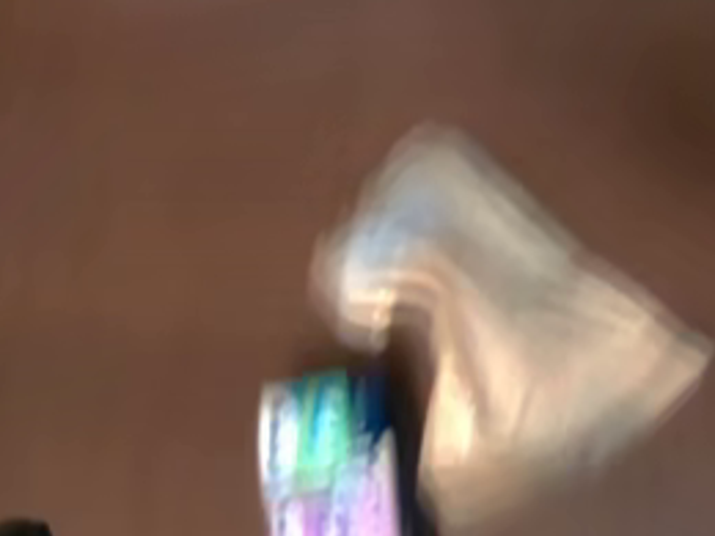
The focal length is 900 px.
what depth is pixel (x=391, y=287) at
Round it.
0.48 meters
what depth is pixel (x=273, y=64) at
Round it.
0.62 meters
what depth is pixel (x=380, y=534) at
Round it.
0.45 meters
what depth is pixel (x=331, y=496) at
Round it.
0.46 meters
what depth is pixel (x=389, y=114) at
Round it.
0.57 meters
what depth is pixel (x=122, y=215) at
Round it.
0.64 meters
